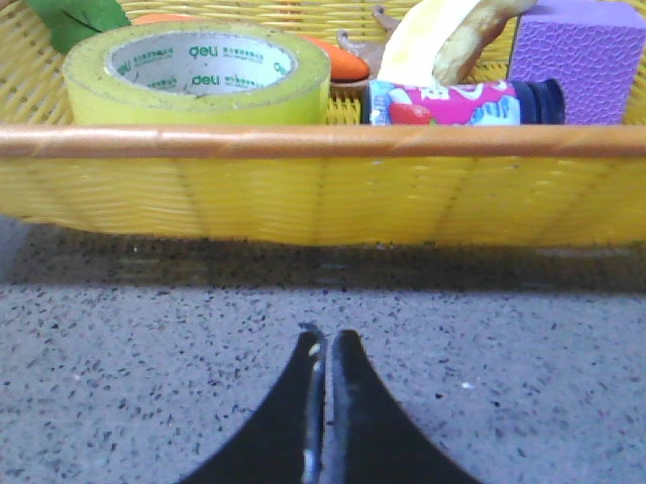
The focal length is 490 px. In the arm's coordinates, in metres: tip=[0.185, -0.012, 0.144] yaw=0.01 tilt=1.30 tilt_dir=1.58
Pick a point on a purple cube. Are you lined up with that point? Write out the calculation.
Purple cube: pixel (583, 44)
Spot straight below the gripper: (328, 453)
Offset right in the picture ≈ 0.133 m
Offset up in the picture ≈ 0.181 m
Picture right, in the arm's axes = (cos(yaw), sin(yaw)) = (cos(0.01), sin(0.01)) = (1.000, 0.010)
Picture up, in the arm's axes = (-sin(yaw), cos(yaw)) = (-0.010, 1.000)
Move = offset right · picture right + offset up · picture up = 0.133 · (1.000, 0.010) + 0.181 · (-0.010, 1.000) = (0.131, 0.182) m
Target = tip + move = (0.185, -0.012) + (0.131, 0.182) = (0.316, 0.170) m
Length of the move = √(0.131² + 0.182²) = 0.224 m
Lined up (within 0.02 m)? 0.224 ≥ 0.02, so no
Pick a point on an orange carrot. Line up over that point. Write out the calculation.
Orange carrot: pixel (348, 68)
Spot straight below the gripper: (328, 453)
Offset right in the picture ≈ 0.017 m
Offset up in the picture ≈ 0.234 m
Picture right, in the arm's axes = (cos(yaw), sin(yaw)) = (cos(0.01), sin(0.01)) = (1.000, 0.010)
Picture up, in the arm's axes = (-sin(yaw), cos(yaw)) = (-0.010, 1.000)
Move = offset right · picture right + offset up · picture up = 0.017 · (1.000, 0.010) + 0.234 · (-0.010, 1.000) = (0.015, 0.234) m
Target = tip + move = (0.185, -0.012) + (0.015, 0.234) = (0.200, 0.222) m
Length of the move = √(0.015² + 0.234²) = 0.234 m
Lined up to begin with (within 0.02 m)? 0.234 ≥ 0.02, so no
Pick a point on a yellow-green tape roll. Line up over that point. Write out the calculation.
Yellow-green tape roll: pixel (169, 73)
Spot straight below the gripper: (328, 453)
Offset right in the picture ≈ -0.077 m
Offset up in the picture ≈ 0.175 m
Picture right, in the arm's axes = (cos(yaw), sin(yaw)) = (cos(0.01), sin(0.01)) = (1.000, 0.010)
Picture up, in the arm's axes = (-sin(yaw), cos(yaw)) = (-0.010, 1.000)
Move = offset right · picture right + offset up · picture up = -0.077 · (1.000, 0.010) + 0.175 · (-0.010, 1.000) = (-0.079, 0.174) m
Target = tip + move = (0.185, -0.012) + (-0.079, 0.174) = (0.106, 0.162) m
Length of the move = √((-0.079)² + 0.174²) = 0.191 m
Lined up to begin with (within 0.02 m)? 0.191 ≥ 0.02, so no
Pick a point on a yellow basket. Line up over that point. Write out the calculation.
Yellow basket: pixel (335, 184)
Spot straight below the gripper: (328, 453)
Offset right in the picture ≈ 0.004 m
Offset up in the picture ≈ 0.056 m
Picture right, in the arm's axes = (cos(yaw), sin(yaw)) = (cos(0.01), sin(0.01)) = (1.000, 0.010)
Picture up, in the arm's axes = (-sin(yaw), cos(yaw)) = (-0.010, 1.000)
Move = offset right · picture right + offset up · picture up = 0.004 · (1.000, 0.010) + 0.056 · (-0.010, 1.000) = (0.003, 0.056) m
Target = tip + move = (0.185, -0.012) + (0.003, 0.056) = (0.188, 0.044) m
Length of the move = √(0.003² + 0.056²) = 0.056 m
Lined up to begin with (within 0.02 m)? 0.056 ≥ 0.02, so no
